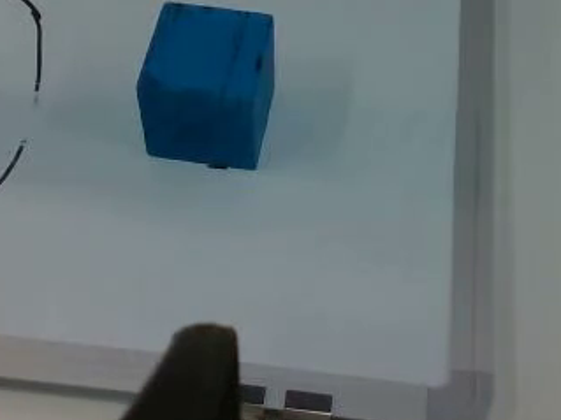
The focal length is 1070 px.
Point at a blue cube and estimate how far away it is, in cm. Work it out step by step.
Position in the image: (206, 79)
Opposite edges: (196, 163), (215, 8)
Size in pixels = √((215 - 196)² + (163 - 8)²) = 156 px
Real size ≈ 6.8 cm
Depth = focal length · real size / size in pixels = 1070 · 6.8 / 156 = 46.6 cm
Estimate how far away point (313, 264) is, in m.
0.435
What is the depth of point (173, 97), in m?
0.436
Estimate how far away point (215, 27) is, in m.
0.451
